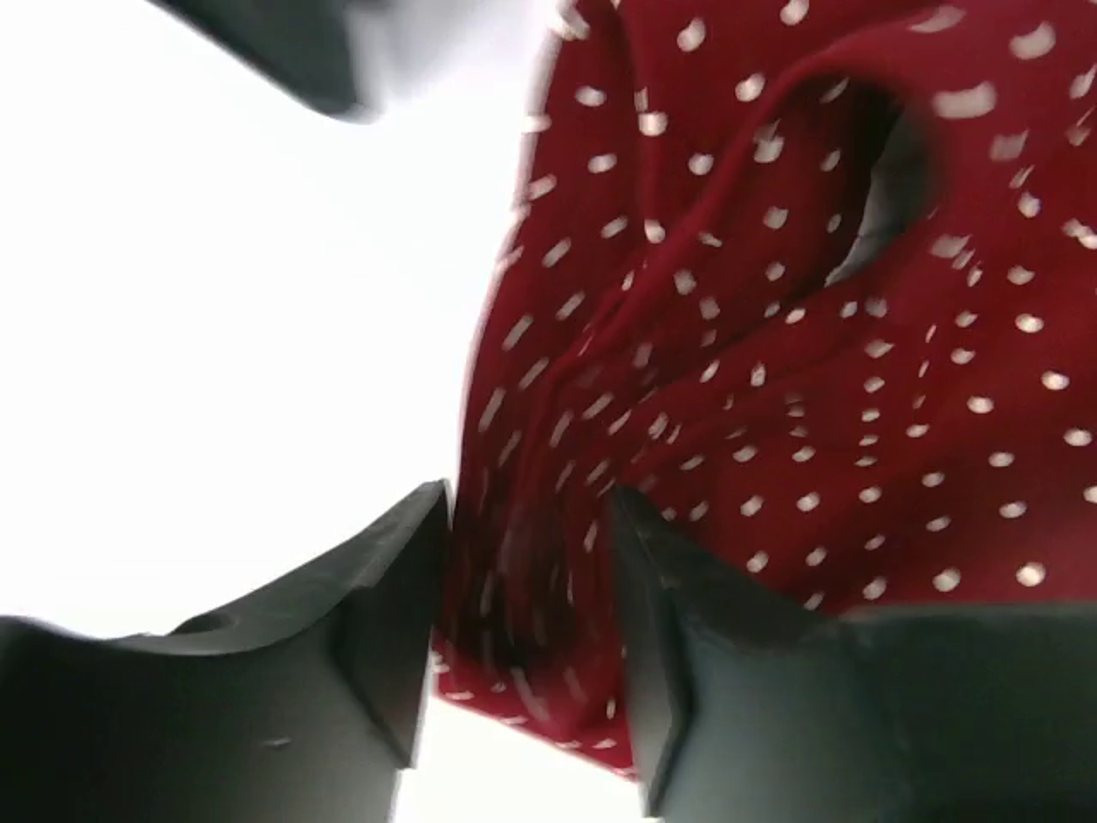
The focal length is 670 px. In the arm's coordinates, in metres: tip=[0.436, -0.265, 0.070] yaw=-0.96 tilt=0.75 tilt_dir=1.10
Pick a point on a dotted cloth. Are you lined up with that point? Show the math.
Dotted cloth: at (869, 436)
Where the gripper would land if it went straight down: (527, 494)
Offset right in the image ≈ 0.068 m
Offset up in the image ≈ 0.017 m
Image right, in the arm's axes = (cos(yaw), sin(yaw)) = (cos(-0.96), sin(-0.96)) = (0.574, -0.819)
Image up, in the arm's axes = (-sin(yaw), cos(yaw)) = (0.819, 0.574)
Move = offset right · image right + offset up · image up = 0.068 · (0.574, -0.819) + 0.017 · (0.819, 0.574) = (0.053, -0.046) m
Target = tip + move = (0.436, -0.265) + (0.053, -0.046) = (0.489, -0.311) m
Length of the move = √(0.053² + (-0.046)²) = 0.070 m
Lined up (within 0.02 m)? 0.070 ≥ 0.02, so no
